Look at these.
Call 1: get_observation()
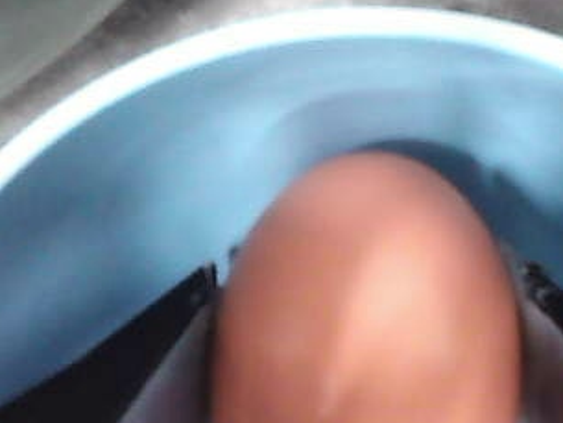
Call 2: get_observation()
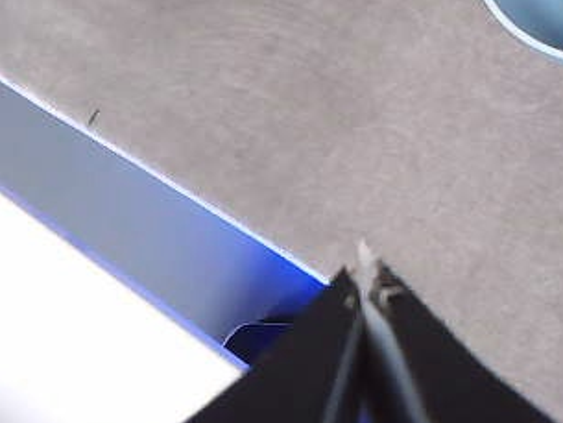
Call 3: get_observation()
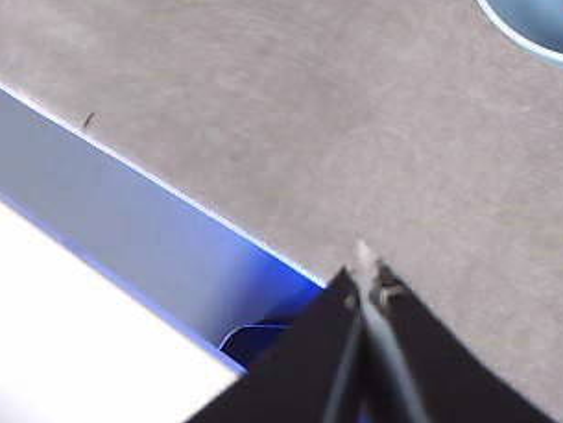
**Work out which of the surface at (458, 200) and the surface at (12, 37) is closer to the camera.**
the surface at (458, 200)

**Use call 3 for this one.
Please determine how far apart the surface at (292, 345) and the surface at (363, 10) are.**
32.8 cm

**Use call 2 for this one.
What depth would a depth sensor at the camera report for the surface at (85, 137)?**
48.7 cm

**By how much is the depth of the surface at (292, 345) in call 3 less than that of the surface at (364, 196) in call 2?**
28.1 cm

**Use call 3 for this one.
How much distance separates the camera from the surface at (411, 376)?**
9.5 cm

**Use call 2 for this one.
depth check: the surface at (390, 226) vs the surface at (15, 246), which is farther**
the surface at (15, 246)

